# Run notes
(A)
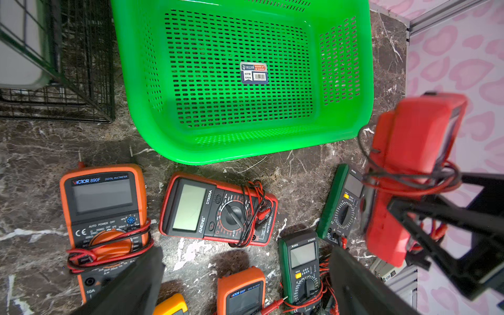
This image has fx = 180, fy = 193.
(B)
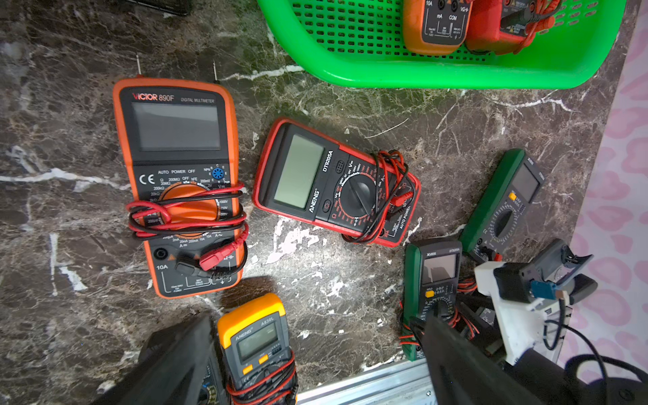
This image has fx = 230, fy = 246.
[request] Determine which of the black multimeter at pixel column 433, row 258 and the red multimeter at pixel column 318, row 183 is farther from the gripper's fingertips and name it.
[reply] the black multimeter
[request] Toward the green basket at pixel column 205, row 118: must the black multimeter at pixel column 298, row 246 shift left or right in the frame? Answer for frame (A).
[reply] left
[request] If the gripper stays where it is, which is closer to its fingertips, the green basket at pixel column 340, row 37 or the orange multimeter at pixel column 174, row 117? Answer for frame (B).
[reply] the orange multimeter
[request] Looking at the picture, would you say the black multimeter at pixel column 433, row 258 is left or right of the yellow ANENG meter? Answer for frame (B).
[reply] right
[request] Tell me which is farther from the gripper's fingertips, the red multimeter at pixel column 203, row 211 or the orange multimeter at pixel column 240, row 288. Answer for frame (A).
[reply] the orange multimeter
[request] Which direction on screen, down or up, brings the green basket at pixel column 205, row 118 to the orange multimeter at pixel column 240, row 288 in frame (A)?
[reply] down
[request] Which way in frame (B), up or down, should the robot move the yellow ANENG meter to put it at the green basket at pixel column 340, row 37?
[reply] up
